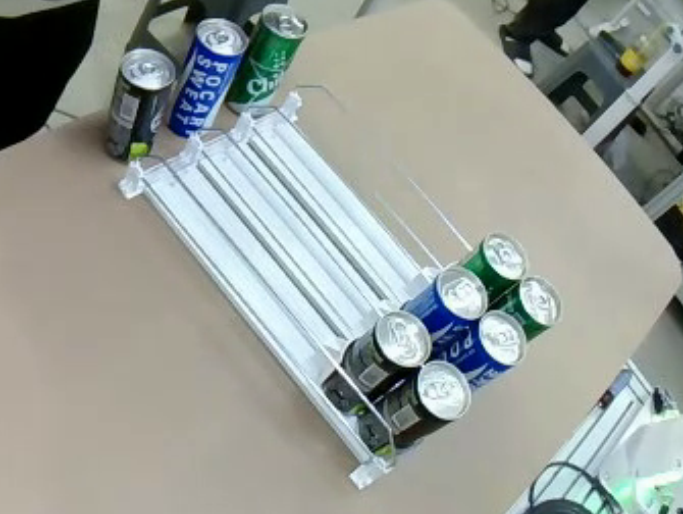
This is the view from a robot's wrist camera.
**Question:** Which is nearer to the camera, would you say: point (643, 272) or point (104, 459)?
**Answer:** Point (104, 459)

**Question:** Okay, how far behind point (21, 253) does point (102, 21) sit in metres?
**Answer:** 1.447 meters

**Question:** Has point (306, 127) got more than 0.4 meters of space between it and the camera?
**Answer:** Yes

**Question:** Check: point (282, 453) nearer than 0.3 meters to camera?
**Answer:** No

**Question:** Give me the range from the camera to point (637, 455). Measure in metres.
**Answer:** 1.009 meters

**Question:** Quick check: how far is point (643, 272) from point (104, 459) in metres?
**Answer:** 0.797 meters

